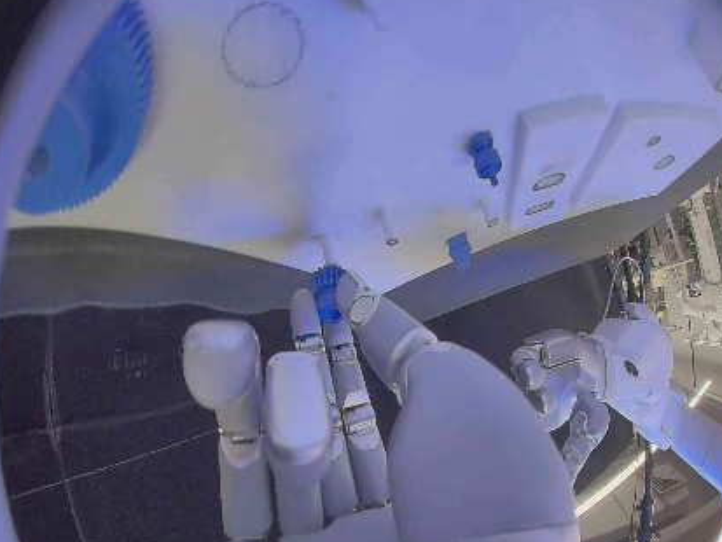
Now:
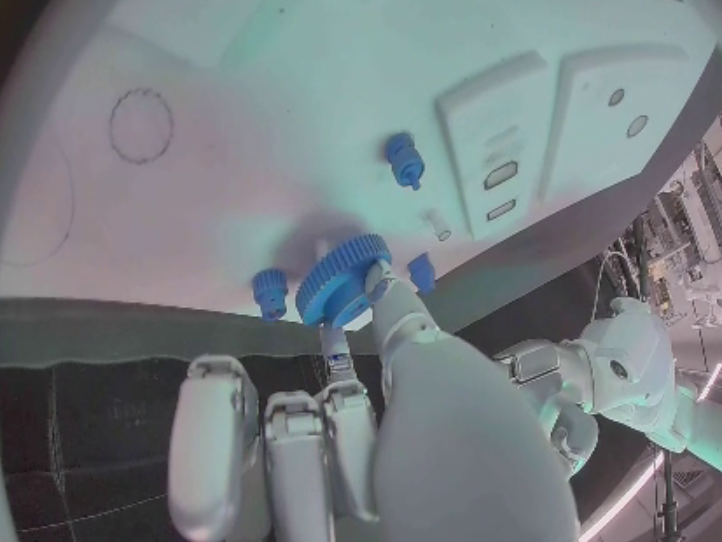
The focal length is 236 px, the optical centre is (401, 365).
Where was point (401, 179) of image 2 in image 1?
[481, 172]
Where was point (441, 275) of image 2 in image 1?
[474, 252]
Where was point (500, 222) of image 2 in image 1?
[535, 217]
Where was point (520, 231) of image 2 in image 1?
[546, 226]
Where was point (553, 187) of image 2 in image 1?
[585, 196]
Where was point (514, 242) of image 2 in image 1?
[539, 233]
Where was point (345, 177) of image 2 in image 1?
[428, 157]
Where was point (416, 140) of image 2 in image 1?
[494, 141]
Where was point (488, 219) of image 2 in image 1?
[527, 213]
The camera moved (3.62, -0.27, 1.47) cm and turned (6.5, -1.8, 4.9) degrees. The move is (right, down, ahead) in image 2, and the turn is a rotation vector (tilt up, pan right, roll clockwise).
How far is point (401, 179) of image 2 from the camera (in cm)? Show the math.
Same point in image 1: (481, 172)
Lens distortion: too large to triangulate
Estimated depth ≈ 8.9 cm
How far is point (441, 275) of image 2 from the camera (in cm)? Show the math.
Same point in image 1: (474, 252)
Lens distortion: too large to triangulate
Estimated depth ≈ 24.3 cm
